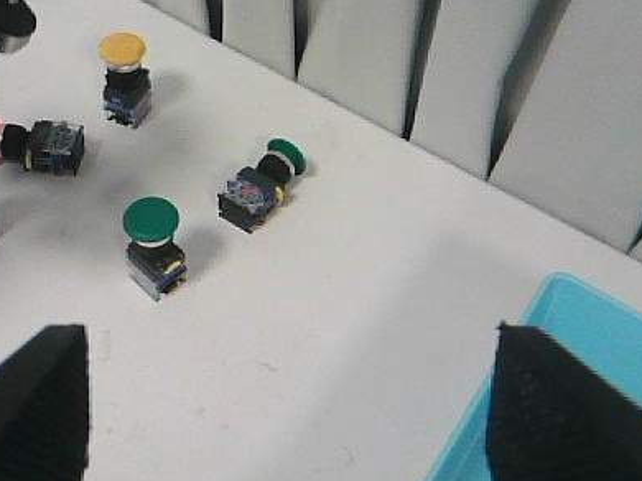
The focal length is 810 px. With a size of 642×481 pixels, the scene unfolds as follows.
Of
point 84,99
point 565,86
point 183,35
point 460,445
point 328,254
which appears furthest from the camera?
point 183,35

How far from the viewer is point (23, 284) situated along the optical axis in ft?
1.963

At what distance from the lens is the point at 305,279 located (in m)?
0.626

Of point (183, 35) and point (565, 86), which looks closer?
point (565, 86)

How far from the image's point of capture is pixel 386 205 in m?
0.678

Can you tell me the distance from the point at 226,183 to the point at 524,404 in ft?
1.923

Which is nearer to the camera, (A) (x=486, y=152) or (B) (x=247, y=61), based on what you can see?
(A) (x=486, y=152)

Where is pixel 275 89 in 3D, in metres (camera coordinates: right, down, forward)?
(-0.042, -0.141, 0.749)

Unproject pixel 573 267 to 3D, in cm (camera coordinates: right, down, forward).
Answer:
(20.0, 2.1, 65.5)

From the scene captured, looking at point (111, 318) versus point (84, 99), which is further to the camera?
point (84, 99)

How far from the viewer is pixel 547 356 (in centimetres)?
10.5

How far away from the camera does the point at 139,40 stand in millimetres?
654

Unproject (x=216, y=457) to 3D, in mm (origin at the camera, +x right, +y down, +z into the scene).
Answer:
(-68, 140, 536)

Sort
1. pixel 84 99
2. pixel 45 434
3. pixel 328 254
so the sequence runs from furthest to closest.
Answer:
pixel 84 99
pixel 328 254
pixel 45 434

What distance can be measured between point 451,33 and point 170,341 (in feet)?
0.993

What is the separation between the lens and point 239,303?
1.990 feet

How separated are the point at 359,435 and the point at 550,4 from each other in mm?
319

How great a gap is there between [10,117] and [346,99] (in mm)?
298

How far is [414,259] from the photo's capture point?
0.647m

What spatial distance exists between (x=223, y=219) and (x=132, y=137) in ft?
0.396

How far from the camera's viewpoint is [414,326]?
2.002 feet

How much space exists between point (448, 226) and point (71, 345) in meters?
0.582

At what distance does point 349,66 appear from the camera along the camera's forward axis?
0.699m
